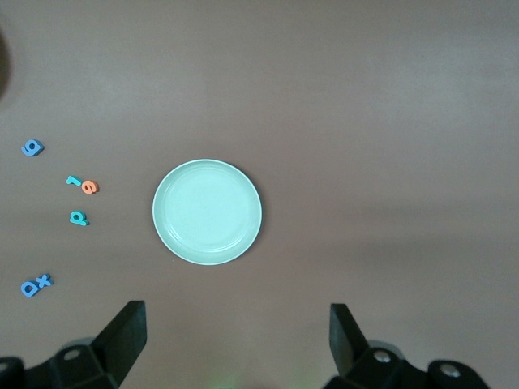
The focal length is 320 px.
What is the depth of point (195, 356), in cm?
65.9
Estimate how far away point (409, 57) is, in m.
0.536
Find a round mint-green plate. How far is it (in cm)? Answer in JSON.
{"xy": [206, 202], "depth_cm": 58.7}
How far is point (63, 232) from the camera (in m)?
0.609
